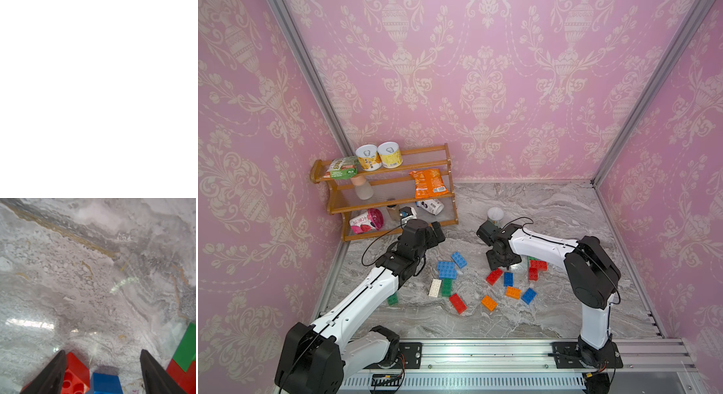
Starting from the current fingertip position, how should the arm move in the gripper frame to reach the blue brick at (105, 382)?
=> 3 mm right, 44 mm down and 4 mm forward, gripper frame.
